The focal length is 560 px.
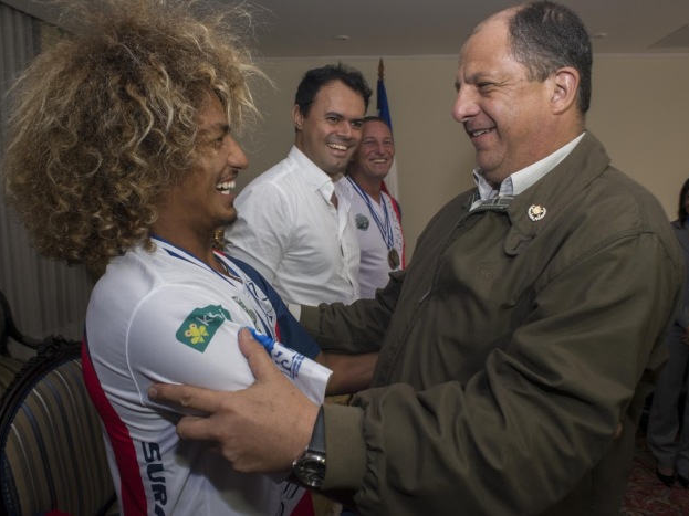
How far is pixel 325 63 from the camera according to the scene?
6.22m

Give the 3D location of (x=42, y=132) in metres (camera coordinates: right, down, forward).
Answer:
(-0.57, -0.24, 1.06)

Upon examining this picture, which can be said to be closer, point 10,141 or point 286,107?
point 10,141

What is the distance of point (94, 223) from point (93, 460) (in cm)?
87

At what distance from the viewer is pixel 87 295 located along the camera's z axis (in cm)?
594

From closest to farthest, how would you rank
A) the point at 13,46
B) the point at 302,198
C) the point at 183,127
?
the point at 183,127
the point at 302,198
the point at 13,46

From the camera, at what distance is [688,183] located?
390 cm

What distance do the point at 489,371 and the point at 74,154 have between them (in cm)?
84

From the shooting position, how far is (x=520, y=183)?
116 centimetres

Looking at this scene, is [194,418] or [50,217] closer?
[194,418]

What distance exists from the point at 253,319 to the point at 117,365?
27cm

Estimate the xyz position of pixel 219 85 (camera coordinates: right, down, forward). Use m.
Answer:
(-0.26, -0.36, 1.15)

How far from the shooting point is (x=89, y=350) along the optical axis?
1.05 m

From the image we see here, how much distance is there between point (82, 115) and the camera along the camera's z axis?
104 centimetres

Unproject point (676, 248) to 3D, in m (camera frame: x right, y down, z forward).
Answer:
(0.56, -0.02, 0.94)

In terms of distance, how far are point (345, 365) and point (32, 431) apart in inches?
32.2

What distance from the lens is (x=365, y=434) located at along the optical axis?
2.78ft

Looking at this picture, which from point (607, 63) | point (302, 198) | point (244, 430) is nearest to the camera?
point (244, 430)

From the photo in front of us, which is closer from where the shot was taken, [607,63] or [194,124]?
[194,124]

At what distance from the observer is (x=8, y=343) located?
4.32m

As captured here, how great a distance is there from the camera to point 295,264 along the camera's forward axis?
7.54 feet

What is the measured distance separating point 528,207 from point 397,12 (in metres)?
3.92

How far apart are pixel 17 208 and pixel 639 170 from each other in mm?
6430
